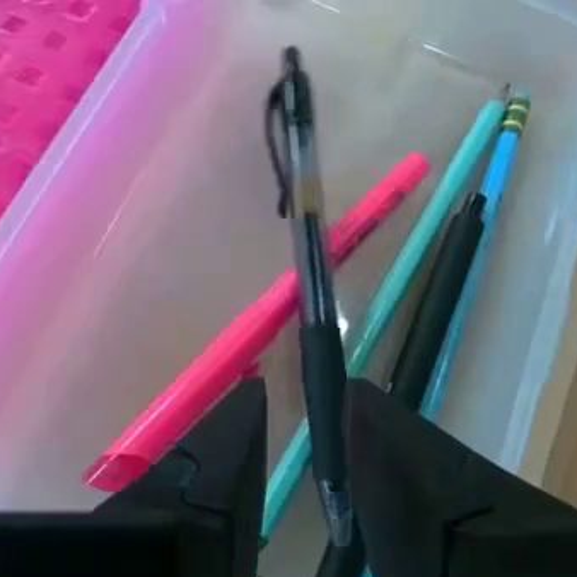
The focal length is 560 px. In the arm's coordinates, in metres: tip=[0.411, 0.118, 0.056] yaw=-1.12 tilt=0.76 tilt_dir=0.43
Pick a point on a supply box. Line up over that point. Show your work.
Supply box: at (222, 222)
Where the gripper would land: (299, 441)
Error right in the image ~ -0.021 m
Error up in the image ~ 0.070 m
Image right, in the arm's axes = (cos(yaw), sin(yaw)) = (cos(-1.12), sin(-1.12)) = (0.436, -0.900)
Image up, in the arm's axes = (-sin(yaw), cos(yaw)) = (0.900, 0.436)
Move = error right * image right + error up * image up = -0.021 * (0.436, -0.900) + 0.070 * (0.900, 0.436) = (0.054, 0.049) m
Target = tip + move = (0.411, 0.118) + (0.054, 0.049) = (0.465, 0.167) m
Distance to move = sqrt(0.054**2 + 0.049**2) = 0.073 m
Lined up before moving (within 0.02 m)? 0.073 >= 0.02, so no
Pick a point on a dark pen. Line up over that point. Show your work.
Dark pen: at (308, 292)
Where the gripper would land: (299, 441)
Error right in the image ~ 0.003 m
Error up in the image ~ 0.040 m
Image right, in the arm's axes = (cos(yaw), sin(yaw)) = (cos(-1.12), sin(-1.12)) = (0.436, -0.900)
Image up, in the arm's axes = (-sin(yaw), cos(yaw)) = (0.900, 0.436)
Move = error right * image right + error up * image up = 0.003 * (0.436, -0.900) + 0.040 * (0.900, 0.436) = (0.037, 0.015) m
Target = tip + move = (0.411, 0.118) + (0.037, 0.015) = (0.448, 0.133) m
Distance to move = sqrt(0.037**2 + 0.015**2) = 0.040 m
Lined up before moving (within 0.02 m)? 0.040 >= 0.02, so no
